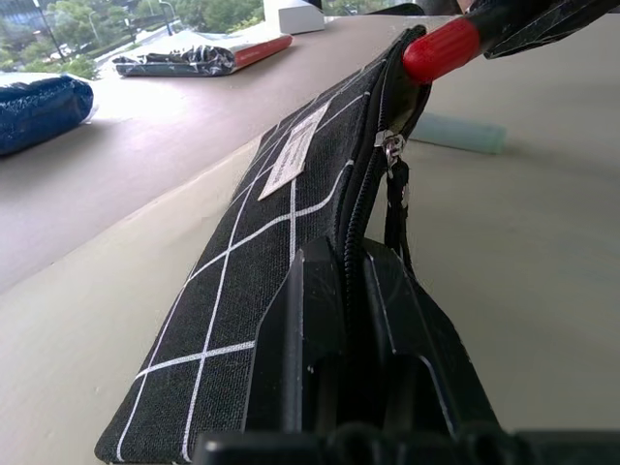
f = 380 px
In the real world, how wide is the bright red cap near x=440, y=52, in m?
0.014 m
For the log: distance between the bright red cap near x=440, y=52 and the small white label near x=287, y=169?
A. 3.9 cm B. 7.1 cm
B
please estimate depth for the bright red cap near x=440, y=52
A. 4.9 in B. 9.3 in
A
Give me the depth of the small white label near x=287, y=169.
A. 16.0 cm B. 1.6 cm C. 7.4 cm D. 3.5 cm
A
